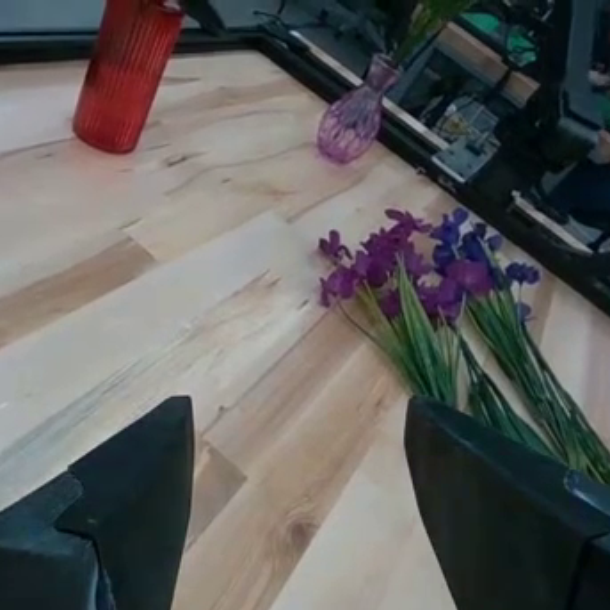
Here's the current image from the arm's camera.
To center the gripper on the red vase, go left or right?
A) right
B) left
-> B
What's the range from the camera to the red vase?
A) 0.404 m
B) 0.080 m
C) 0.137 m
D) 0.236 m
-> A
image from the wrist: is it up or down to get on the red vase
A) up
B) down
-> A
